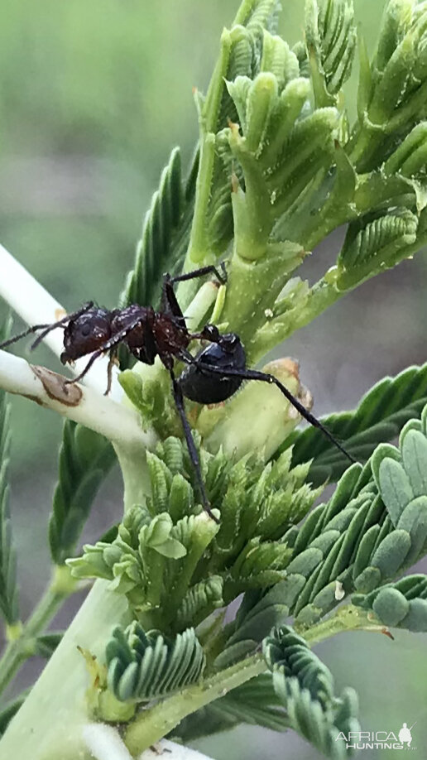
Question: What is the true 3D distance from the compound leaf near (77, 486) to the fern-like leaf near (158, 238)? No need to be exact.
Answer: 14 millimetres.

